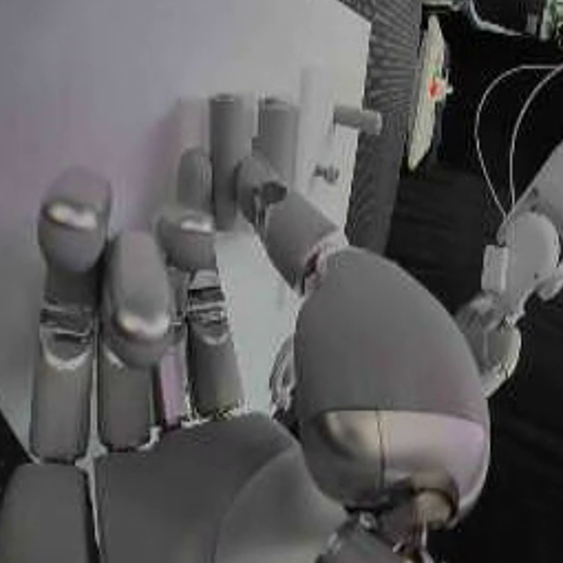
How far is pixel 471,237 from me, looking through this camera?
Looks like 63.0 inches.

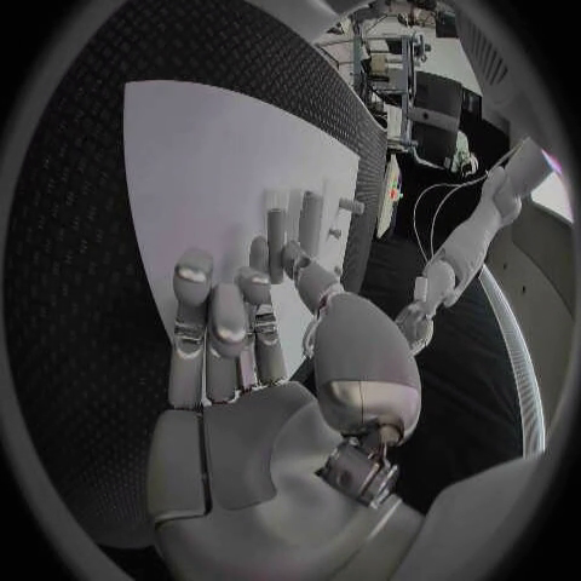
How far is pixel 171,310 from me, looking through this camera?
Looks like 4.1 inches.

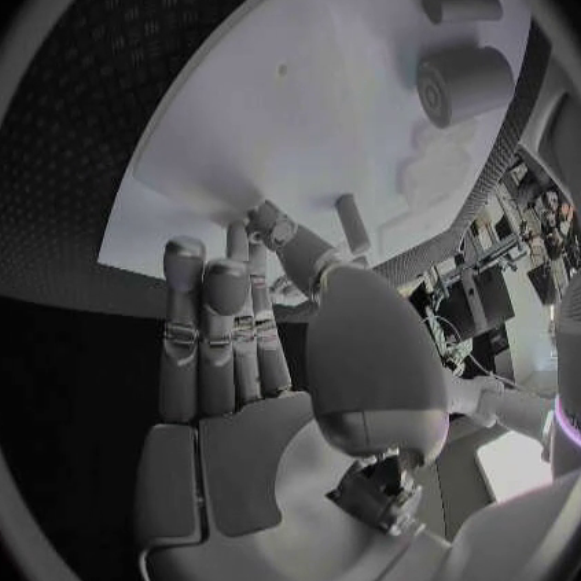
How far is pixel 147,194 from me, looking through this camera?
Looks like 3.6 inches.

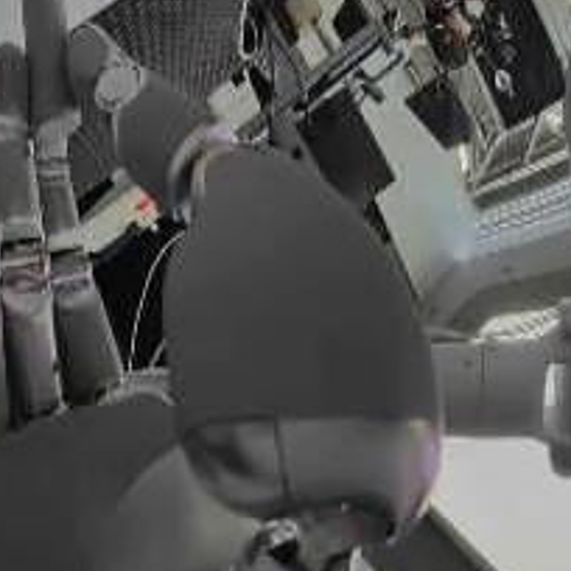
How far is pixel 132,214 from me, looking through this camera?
Looks like 59.7 inches.

